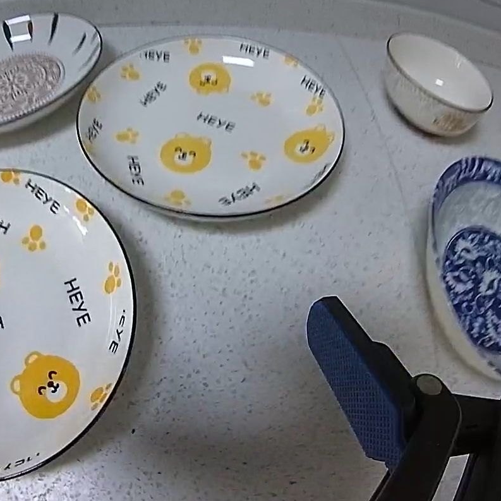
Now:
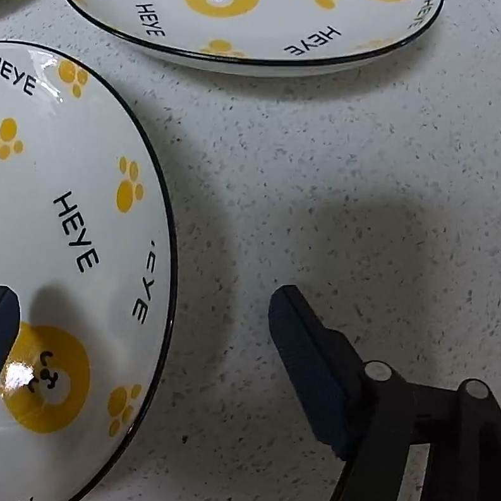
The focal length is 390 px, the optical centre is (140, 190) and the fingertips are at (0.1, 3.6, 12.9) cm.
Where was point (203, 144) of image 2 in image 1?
[159, 258]
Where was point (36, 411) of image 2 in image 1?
[41, 406]
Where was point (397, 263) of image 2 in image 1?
[274, 337]
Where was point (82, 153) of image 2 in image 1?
[85, 257]
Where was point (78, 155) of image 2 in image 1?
[83, 258]
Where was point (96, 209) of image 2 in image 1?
[91, 290]
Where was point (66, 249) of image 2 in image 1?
[70, 312]
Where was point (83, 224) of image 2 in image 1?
[82, 298]
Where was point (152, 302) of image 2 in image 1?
[120, 342]
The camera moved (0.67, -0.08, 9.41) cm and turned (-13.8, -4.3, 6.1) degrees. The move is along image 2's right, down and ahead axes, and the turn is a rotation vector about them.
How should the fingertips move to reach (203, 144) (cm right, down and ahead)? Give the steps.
In image 1: (159, 258)
Lens distortion: small
Without the rotation = (159, 258) rotated by (13.8, 4.3, -6.1) degrees = (190, 160)
Shift in y = 160 - 144 = 16 px
Pixels from centre = 160 - 190 = -30 px
Depth = (focal length * move down - pixels from centre * move ahead) / shift = (390 * (-0.08) - (-30) * 9.41) / 16 = (-31.2 - (-282.3)) / 16 = 251.1 / 16 = 15.7 cm
Right of the camera = (x - centre x) * depth / focal length = (203 - 140) * 15.7 / 390 = 2.5 cm
Down from the camera = (y - centre y) * depth / focal length = (144 - 190) * 15.7 / 390 = -1.9 cm
Offset = (right, down, depth) - fingertips = (2.5, -1.9, 15.7) - (0.1, 3.6, 12.9) = (2.4, -5.5, 2.8) cm
Between the fingers? no
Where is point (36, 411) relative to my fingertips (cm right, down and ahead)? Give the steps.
In image 1: (41, 406)
Lens distortion: too large to triangulate
Depth ≈ 10.9 cm
Right of the camera ≈ -3.4 cm
Down from the camera ≈ 7.2 cm
Offset = (right, down, depth) - fingertips = (-3.4, 7.2, 10.9) - (0.1, 3.6, 12.9) = (-3.5, 3.6, -2.0) cm
Between the fingers? no
